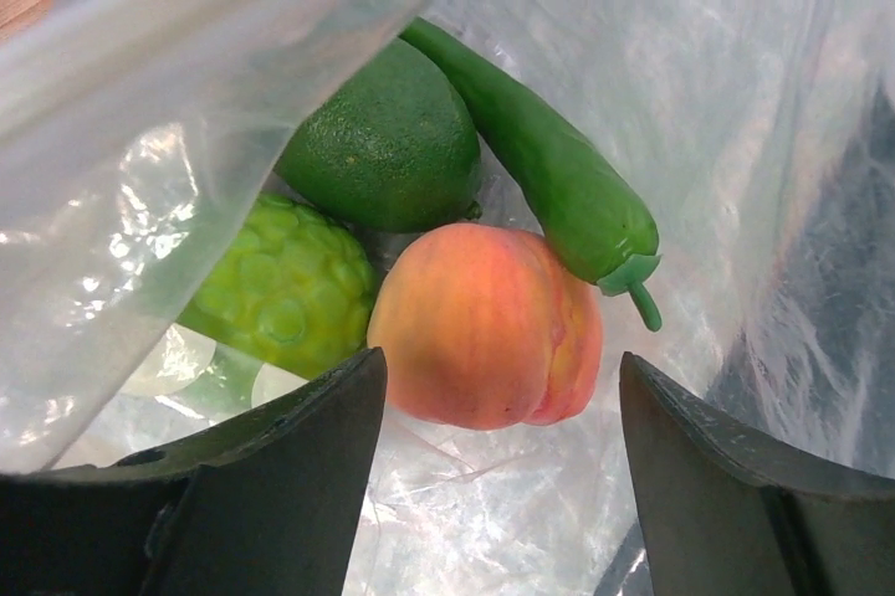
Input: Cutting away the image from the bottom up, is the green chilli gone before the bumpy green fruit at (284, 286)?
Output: no
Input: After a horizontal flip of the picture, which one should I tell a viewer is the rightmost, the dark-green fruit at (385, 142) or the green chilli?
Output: the dark-green fruit
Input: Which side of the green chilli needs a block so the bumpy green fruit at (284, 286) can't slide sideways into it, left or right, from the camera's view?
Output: left
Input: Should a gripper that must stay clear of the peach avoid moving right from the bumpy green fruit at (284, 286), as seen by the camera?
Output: yes
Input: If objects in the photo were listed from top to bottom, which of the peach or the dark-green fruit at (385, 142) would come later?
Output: the peach
